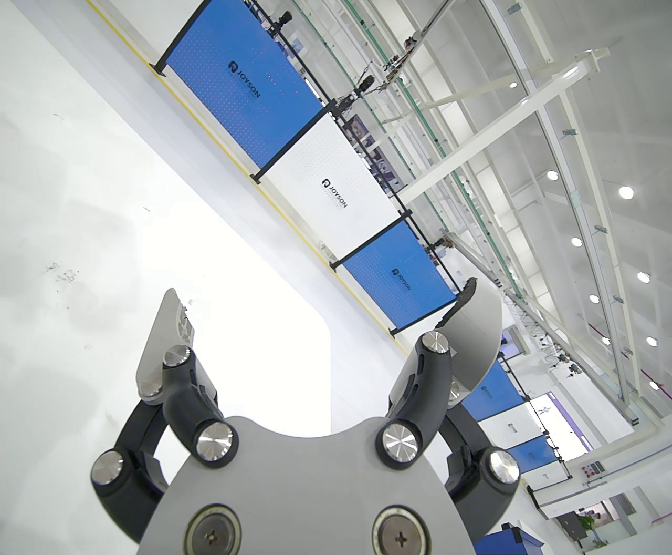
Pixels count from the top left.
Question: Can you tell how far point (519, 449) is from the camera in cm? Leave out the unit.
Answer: 380.4

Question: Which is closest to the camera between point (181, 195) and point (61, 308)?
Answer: point (61, 308)

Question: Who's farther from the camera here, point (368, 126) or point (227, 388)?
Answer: point (368, 126)

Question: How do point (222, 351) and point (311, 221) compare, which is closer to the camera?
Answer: point (222, 351)

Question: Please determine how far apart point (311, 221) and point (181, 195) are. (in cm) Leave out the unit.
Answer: 246.5

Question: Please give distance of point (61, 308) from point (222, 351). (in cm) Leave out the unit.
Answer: 17.1

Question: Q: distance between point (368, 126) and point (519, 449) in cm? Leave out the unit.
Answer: 586.8

